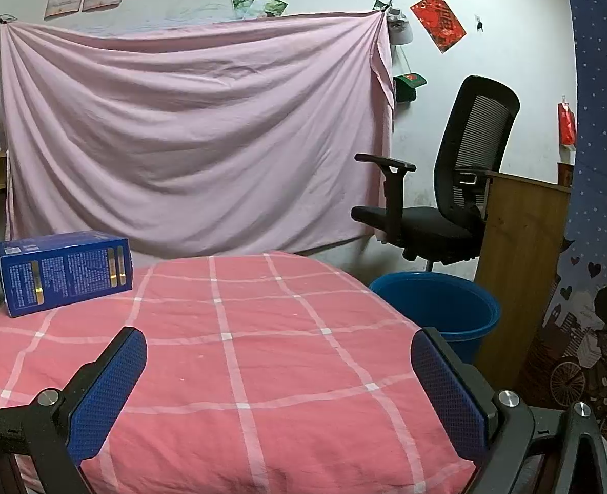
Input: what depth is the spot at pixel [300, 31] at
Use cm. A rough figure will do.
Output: ~114 cm
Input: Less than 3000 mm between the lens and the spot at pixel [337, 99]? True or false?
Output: true
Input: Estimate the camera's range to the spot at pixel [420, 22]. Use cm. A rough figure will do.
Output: ~132 cm
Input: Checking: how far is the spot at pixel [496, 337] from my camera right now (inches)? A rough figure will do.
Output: ~31 in
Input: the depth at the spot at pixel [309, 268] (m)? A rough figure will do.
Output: ~0.56 m
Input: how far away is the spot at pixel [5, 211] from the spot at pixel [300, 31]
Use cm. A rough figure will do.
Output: ~150 cm
